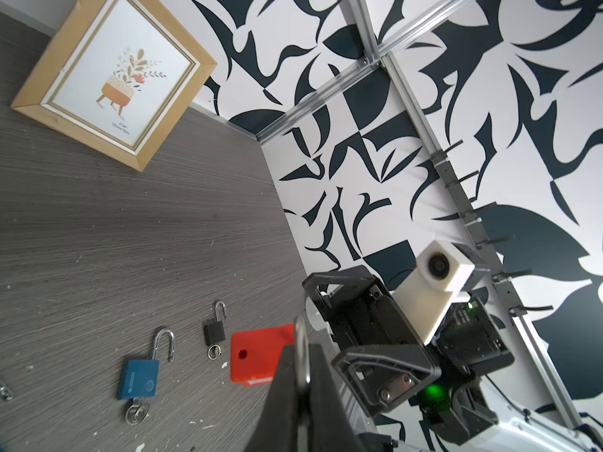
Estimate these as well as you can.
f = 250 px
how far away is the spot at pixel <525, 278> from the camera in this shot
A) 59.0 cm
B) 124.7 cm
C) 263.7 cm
A
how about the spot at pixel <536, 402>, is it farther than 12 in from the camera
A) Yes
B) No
A
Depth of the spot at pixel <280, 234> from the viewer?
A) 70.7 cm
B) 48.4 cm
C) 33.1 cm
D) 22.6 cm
A
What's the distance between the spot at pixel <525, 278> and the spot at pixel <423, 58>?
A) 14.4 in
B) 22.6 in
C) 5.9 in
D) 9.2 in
B
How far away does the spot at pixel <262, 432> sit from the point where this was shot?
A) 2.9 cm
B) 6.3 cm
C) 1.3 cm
B
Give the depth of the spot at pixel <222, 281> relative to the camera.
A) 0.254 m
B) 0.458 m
B
